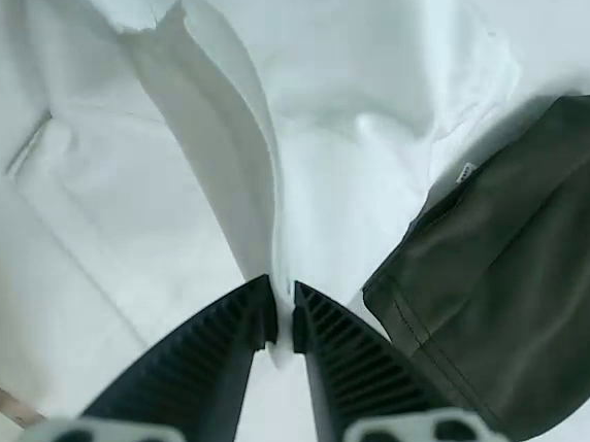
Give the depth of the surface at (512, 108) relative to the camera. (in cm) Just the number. 23.7
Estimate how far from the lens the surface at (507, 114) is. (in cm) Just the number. 23.7
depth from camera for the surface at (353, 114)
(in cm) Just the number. 21.4
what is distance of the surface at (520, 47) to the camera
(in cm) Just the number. 23.1
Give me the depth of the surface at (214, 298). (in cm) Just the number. 22.3
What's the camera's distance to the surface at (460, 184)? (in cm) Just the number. 23.9
